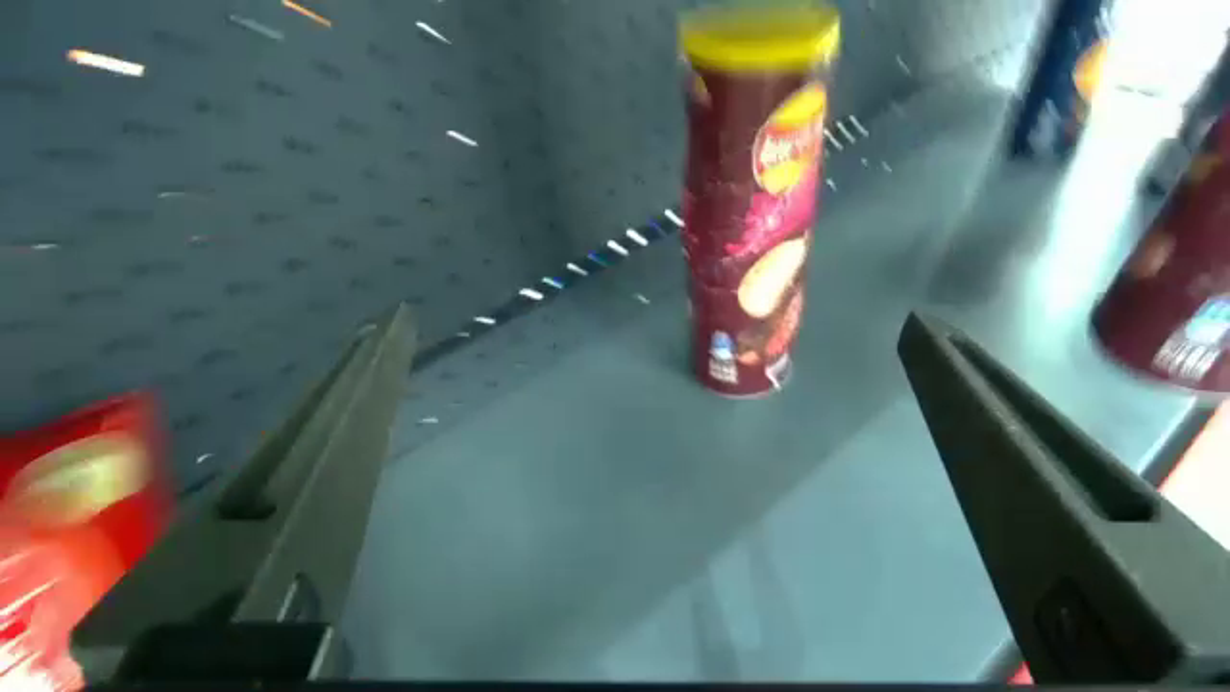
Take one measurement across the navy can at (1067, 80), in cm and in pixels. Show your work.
True span ≈ 4.6 cm
Opposite edges: (1034, 69), (1094, 89)
Span in pixels = √((1094 - 1034)² + (89 - 69)²) = 63 px
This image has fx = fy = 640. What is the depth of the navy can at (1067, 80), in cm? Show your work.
Distance from the camera = focal length · true span / span in pixels = 640 · 4.6 / 63 = 46.7 cm
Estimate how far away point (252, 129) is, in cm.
21.2
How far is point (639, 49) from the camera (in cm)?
30.2
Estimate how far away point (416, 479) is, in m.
0.343
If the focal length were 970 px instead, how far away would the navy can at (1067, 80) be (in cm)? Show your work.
Distance from the camera = focal length · true span / span in pixels = 970 · 4.6 / 63 = 70.8 cm
